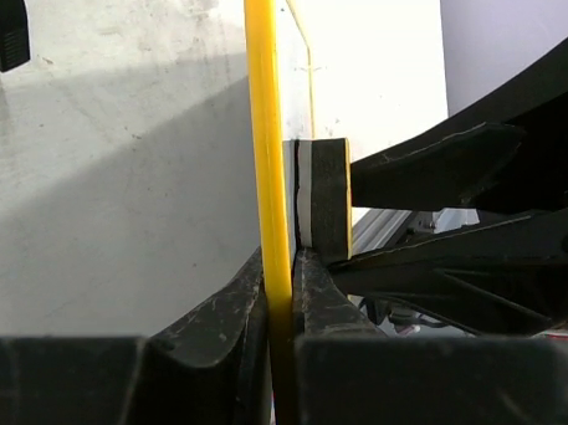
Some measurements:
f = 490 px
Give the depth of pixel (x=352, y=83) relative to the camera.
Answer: Approx. 45.9 cm.
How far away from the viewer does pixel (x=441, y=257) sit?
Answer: Approx. 14.8 cm.
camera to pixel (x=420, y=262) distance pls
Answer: Approx. 15.1 cm.
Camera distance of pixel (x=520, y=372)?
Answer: Approx. 3.1 cm.
